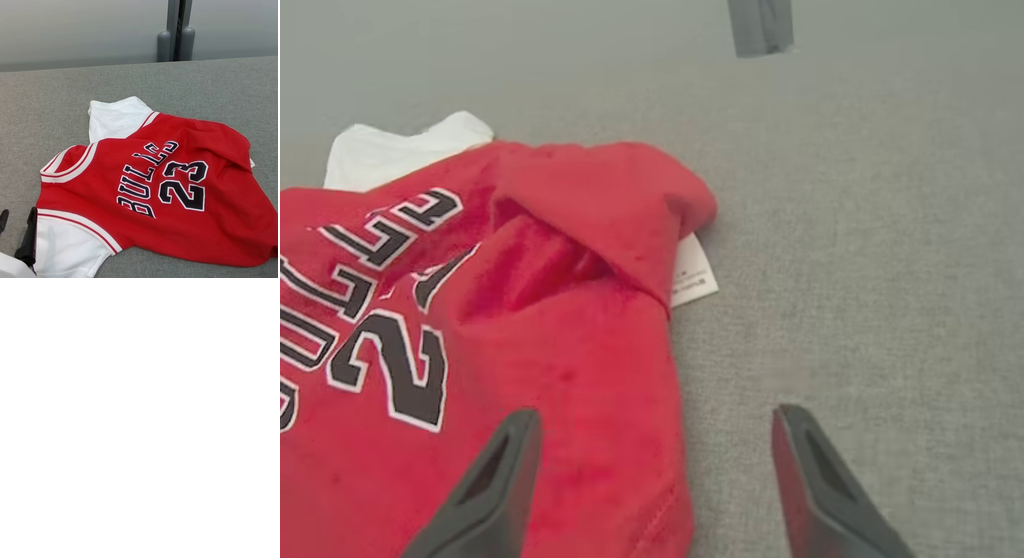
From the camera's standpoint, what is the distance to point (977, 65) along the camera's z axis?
0.335 meters

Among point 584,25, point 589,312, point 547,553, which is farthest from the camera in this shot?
point 584,25

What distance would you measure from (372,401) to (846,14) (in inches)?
24.93

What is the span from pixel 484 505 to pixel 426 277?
220mm

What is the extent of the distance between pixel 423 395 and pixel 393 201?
13.4 centimetres

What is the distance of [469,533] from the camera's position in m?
0.074

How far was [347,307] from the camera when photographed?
0.285 m

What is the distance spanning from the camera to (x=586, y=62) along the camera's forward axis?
0.761m

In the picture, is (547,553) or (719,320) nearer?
(547,553)

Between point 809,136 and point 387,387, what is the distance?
0.239 meters

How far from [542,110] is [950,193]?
0.981ft

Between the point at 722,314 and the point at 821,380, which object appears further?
the point at 722,314

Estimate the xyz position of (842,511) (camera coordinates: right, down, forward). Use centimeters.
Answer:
(2.7, 3.3, 7.9)

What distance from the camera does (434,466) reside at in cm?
20.7

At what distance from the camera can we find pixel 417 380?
0.237 meters

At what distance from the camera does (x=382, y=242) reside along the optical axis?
0.289m

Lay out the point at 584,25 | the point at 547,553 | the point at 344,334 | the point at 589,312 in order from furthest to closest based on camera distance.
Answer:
the point at 584,25, the point at 344,334, the point at 589,312, the point at 547,553

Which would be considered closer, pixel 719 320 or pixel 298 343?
pixel 719 320

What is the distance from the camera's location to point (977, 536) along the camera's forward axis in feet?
0.490

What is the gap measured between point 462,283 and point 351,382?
0.243 feet

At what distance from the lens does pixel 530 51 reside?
77.1 cm

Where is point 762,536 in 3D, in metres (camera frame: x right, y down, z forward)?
(0.033, 0.077, 0.162)

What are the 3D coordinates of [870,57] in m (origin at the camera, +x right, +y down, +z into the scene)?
(0.135, -0.135, 0.379)
